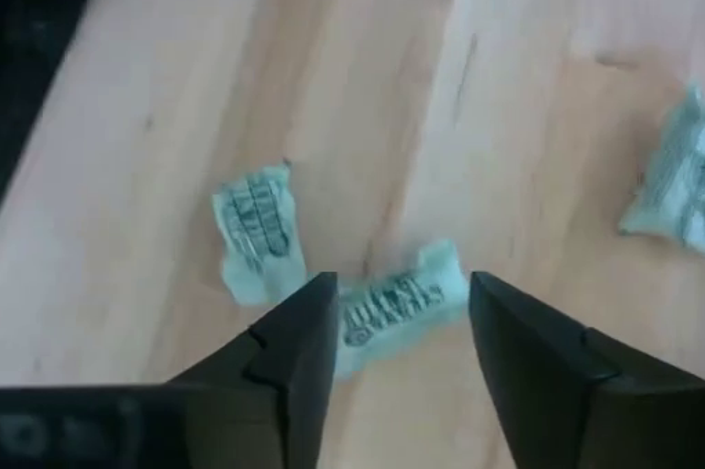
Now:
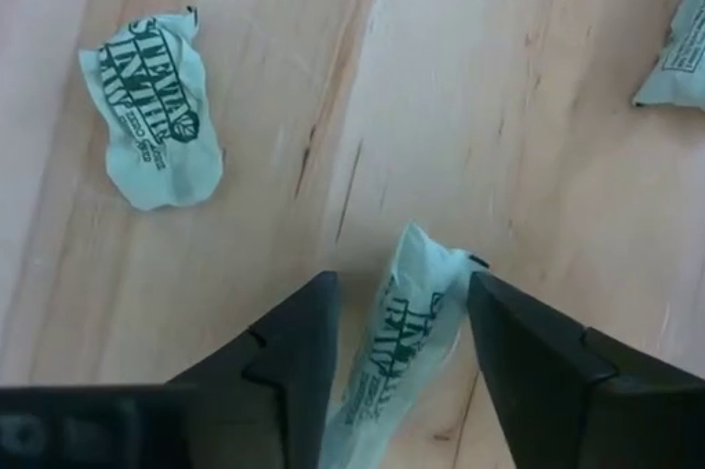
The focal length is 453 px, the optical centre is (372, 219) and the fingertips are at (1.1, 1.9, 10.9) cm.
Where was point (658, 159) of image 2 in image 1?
[639, 275]
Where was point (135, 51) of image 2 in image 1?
[250, 195]
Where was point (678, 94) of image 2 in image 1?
[650, 225]
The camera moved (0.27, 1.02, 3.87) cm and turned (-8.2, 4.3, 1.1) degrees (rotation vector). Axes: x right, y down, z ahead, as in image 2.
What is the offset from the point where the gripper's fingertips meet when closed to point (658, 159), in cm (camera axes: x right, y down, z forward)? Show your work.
In image 1: (639, 275)
Lens distortion: small
Without the rotation = (639, 275) rotated by (8.2, -4.3, -1.1) degrees = (594, 204)
Shift in x = 594 - 658 = -64 px
Pixels from centre = 594 - 372 = 222 px
Depth = (focal length · move right - pixels from centre · move ahead) / shift = (453 · 0.27 - 222 · 3.87) / (-64) = (122.31 - 859.14) / (-64) = -736.83 / (-64) = 11.5 cm
Right of the camera = (x - centre x) · depth / focal length = (658 - 372) · 11.5 / 453 = 7.3 cm
Down from the camera = (y - centre y) · depth / focal length = (159 - 219) · 11.5 / 453 = -1.5 cm
From the fingertips = (right, down, depth) - fingertips = (7.3, -1.5, 11.5) - (1.1, 1.9, 10.9) = (6.2, -3.4, 0.6) cm
Is that point where the fingertips would close? no
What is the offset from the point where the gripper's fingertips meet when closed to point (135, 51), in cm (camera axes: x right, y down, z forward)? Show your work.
In image 1: (250, 195)
Lens distortion: small
Without the rotation = (250, 195) rotated by (8.2, -4.3, -1.1) degrees = (209, 130)
Shift in y = 130 - 51 = 79 px
Pixels from centre = 130 - 219 = -89 px
Depth = (focal length · move down - pixels from centre · move ahead) / shift = (453 · 1.02 - (-89) · 3.87) / 79 = (462.06 - (-344.43)) / 79 = 806.49 / 79 = 10.2 cm
Right of the camera = (x - centre x) · depth / focal length = (135 - 372) · 10.2 / 453 = -5.3 cm
Down from the camera = (y - centre y) · depth / focal length = (51 - 219) · 10.2 / 453 = -3.8 cm
From the fingertips = (right, down, depth) - fingertips = (-5.3, -3.8, 10.2) - (1.1, 1.9, 10.9) = (-6.4, -5.7, -0.7) cm
Is that point where the fingertips would close? no
